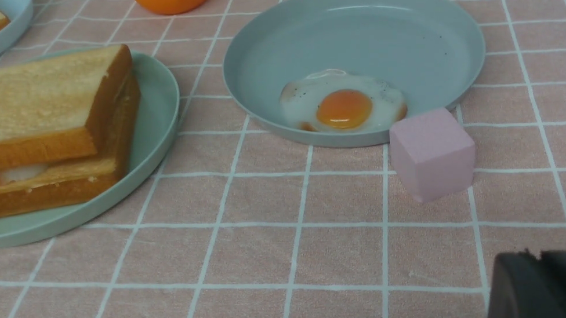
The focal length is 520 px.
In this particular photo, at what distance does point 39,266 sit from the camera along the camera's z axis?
11.93 inches

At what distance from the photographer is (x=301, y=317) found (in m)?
0.251

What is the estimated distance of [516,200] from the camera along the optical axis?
0.278 m

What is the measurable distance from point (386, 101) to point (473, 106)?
57mm

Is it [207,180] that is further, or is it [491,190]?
[207,180]

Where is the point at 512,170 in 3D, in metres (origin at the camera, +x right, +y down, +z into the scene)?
(0.132, 0.007, 0.294)

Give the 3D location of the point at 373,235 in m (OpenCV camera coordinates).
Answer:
(0.048, 0.041, 0.278)

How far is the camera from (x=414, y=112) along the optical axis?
13.38 inches

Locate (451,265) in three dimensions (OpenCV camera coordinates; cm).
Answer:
(8.4, 5.3, 25.7)

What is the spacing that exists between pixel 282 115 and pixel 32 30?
11.38 inches

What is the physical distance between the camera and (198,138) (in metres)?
0.360

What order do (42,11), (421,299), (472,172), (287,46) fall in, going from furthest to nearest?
1. (42,11)
2. (287,46)
3. (472,172)
4. (421,299)

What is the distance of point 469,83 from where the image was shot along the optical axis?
330 mm

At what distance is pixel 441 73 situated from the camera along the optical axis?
1.199 feet

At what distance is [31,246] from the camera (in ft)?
1.034

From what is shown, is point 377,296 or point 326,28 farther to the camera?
point 326,28

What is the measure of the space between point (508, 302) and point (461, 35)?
1.074ft

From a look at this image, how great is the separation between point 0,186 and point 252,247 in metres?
0.151

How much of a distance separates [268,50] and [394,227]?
198mm

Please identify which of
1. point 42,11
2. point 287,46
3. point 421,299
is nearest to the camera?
point 421,299

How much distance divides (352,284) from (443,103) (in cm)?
14.6

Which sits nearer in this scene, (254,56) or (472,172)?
(472,172)

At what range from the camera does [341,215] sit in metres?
0.292
